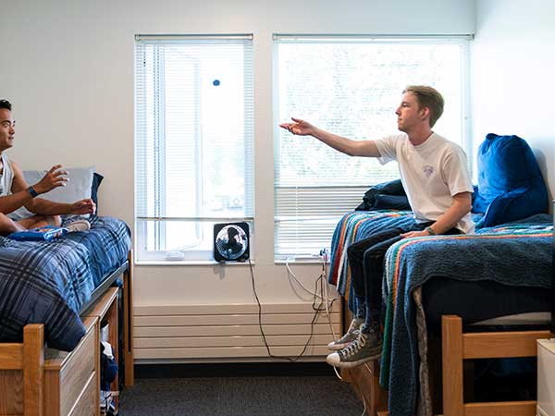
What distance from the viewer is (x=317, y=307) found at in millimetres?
3187

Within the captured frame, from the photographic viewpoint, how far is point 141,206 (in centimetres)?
320

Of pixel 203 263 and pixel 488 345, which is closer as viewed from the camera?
pixel 488 345

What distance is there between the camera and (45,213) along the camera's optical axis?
2.37 m

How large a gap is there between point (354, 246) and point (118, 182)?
159 cm

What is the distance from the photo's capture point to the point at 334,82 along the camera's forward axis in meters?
3.34

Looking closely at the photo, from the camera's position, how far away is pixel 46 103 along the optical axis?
3.09m

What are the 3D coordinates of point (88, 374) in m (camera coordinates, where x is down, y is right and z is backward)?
(0.62, -0.70, -1.88)

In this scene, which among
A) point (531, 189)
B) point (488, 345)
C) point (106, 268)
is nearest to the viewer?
point (488, 345)

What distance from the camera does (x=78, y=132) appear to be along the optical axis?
3102 mm

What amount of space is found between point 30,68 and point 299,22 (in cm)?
168

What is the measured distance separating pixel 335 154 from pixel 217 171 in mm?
754

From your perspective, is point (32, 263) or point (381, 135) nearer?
point (32, 263)

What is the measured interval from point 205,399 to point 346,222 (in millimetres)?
1213

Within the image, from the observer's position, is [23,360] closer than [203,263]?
Yes

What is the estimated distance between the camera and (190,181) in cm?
324

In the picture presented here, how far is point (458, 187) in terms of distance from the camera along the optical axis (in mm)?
2222

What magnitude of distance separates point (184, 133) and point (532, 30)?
1.98 metres

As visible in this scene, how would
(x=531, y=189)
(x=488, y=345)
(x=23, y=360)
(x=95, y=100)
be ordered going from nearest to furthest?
1. (x=23, y=360)
2. (x=488, y=345)
3. (x=531, y=189)
4. (x=95, y=100)

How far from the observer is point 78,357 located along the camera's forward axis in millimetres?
1686

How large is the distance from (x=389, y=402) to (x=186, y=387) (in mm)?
1421

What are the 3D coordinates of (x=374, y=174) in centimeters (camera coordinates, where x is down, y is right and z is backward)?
(-21, 61, -338)

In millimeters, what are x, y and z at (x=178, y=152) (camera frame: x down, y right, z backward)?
(-347, -627, -3234)
